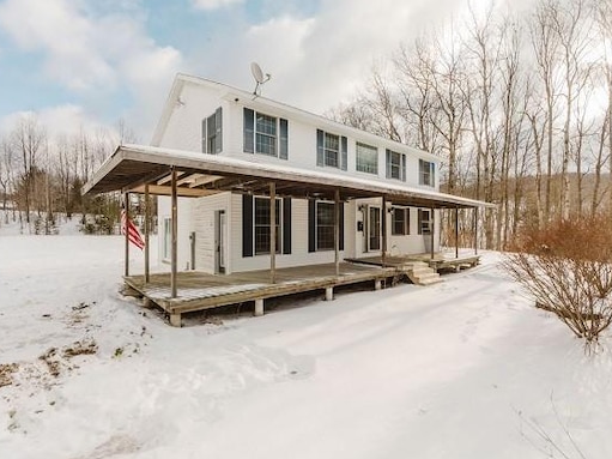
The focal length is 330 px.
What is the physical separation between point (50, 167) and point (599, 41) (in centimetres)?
4913

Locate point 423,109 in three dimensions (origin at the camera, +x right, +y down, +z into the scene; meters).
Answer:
(9.16, -9.29, 24.91)

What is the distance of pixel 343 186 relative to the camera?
8.62 m

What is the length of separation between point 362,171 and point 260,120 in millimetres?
5225

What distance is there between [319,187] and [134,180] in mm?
4651

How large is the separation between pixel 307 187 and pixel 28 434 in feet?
23.8

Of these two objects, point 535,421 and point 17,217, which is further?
point 17,217

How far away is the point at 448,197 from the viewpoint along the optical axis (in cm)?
1276

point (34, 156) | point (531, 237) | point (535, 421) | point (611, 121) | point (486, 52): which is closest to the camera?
point (535, 421)

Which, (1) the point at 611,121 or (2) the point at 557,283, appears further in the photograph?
(1) the point at 611,121

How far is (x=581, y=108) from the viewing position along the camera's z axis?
66.0 ft

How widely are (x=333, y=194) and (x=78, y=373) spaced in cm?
856

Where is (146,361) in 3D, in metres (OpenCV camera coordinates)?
(-2.35, 1.96, 5.33)

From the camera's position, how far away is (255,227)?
1051 cm

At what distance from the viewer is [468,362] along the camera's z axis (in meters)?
4.96

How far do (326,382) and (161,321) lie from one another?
163 inches

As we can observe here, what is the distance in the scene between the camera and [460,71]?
23.3 metres

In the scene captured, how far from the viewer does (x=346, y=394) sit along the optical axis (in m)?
4.22

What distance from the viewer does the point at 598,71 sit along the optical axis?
18.8 m

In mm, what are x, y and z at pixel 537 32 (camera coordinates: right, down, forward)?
(15497, -13144, 20647)

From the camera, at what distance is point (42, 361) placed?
207 inches

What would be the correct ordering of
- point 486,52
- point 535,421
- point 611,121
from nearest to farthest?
point 535,421
point 611,121
point 486,52

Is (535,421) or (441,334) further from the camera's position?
(441,334)
